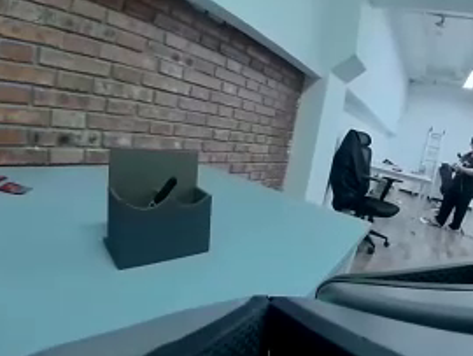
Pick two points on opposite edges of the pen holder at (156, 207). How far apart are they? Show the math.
Physical span ~ 15.8 cm
Edges: (107, 208), (211, 208)
Apparent span = 211 - 107 = 104 px
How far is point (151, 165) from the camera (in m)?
0.393
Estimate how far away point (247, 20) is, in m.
1.042
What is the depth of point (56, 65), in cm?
61.8
